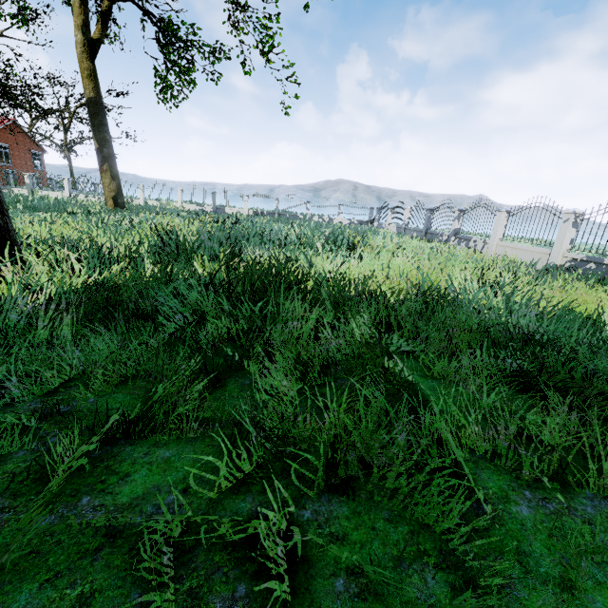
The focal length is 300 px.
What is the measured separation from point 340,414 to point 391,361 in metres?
1.12

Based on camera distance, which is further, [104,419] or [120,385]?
[120,385]

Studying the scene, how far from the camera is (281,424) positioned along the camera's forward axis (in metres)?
1.93

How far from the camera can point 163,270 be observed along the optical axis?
17.5 feet

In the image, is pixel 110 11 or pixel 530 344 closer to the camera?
pixel 530 344

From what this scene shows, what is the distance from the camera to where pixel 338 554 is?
56.1 inches

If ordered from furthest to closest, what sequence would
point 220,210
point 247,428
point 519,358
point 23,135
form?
point 23,135 → point 220,210 → point 519,358 → point 247,428

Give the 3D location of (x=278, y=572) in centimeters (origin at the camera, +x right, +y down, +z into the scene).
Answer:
(-11, 120, 136)

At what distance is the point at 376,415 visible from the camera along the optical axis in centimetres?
217

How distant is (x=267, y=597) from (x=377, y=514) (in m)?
0.68

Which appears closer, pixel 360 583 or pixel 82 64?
pixel 360 583

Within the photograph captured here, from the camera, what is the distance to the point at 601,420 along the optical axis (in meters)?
2.51

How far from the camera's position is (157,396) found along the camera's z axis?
7.61 ft

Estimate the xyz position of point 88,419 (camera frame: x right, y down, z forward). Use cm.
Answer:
(-146, 78, 206)

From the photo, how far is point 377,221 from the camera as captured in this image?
28562 millimetres

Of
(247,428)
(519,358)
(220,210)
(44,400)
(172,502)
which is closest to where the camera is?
(172,502)

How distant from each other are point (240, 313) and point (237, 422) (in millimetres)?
1917

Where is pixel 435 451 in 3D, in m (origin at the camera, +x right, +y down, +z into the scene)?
(0.90, 1.01, 2.08)

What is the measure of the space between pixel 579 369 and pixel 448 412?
6.90 ft

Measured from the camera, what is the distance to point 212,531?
1.50 m

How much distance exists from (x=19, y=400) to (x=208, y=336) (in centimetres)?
161

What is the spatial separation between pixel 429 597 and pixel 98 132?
25.2 metres

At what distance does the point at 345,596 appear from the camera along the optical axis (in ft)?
4.25
